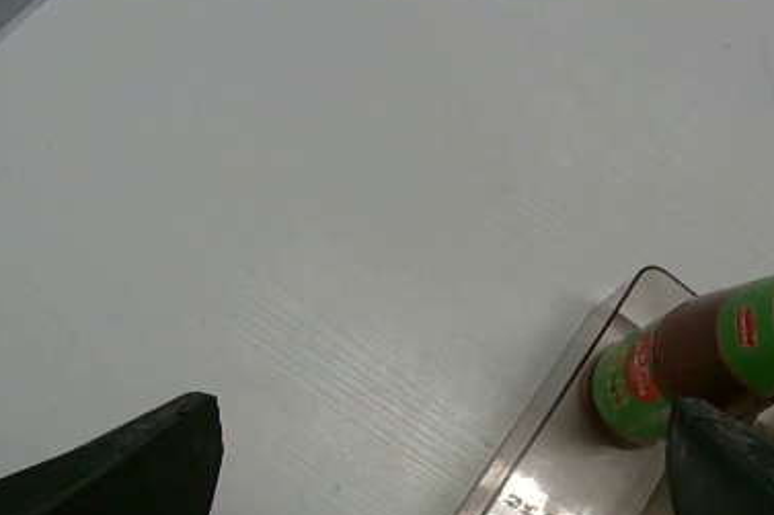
How far off are the gripper fingertips from the sauce bottle at (742, 345)?
Answer:
about 0.159 m
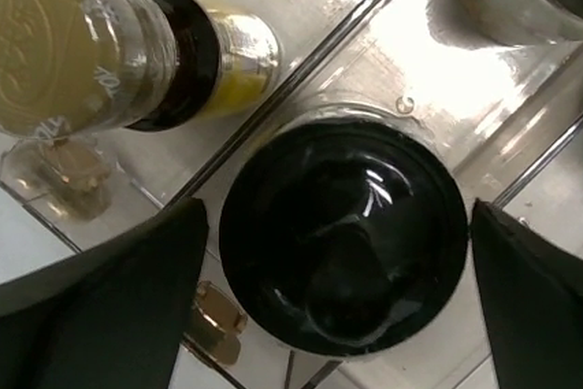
How far off are the gripper fingertips from the pale lid at (33, 55)?
Answer:
about 0.088 m
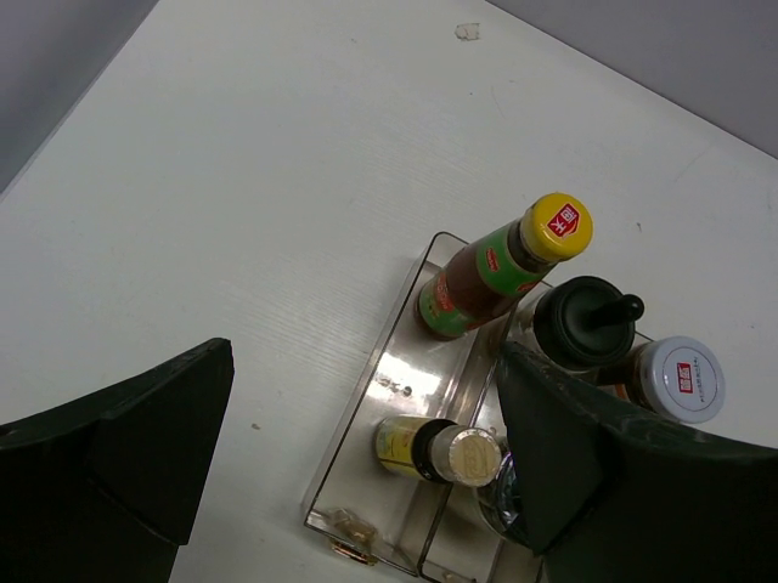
How far off are the gripper fingertips from the sauce bottle at (499, 267)?
Answer:
about 0.143 m
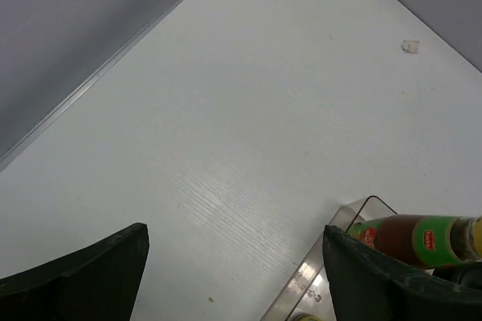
How far off are the gripper fingertips from the sauce bottle at (422, 241)?
Answer:
about 0.171 m
